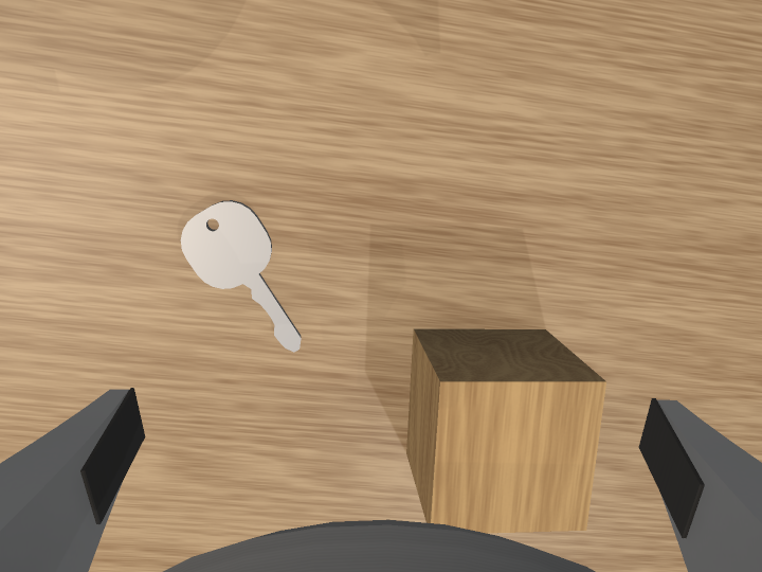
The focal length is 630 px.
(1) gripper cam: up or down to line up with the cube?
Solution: That's a move down.
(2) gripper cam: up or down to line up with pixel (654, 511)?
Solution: That's a move down.
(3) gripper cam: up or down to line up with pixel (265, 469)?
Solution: That's a move down.
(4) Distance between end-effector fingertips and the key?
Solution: 9.9 centimeters from the fingertips.
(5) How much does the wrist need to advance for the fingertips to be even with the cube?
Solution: The cube: 4.1 centimeters.
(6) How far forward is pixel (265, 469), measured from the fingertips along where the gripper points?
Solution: That'd be 7.0 centimeters.
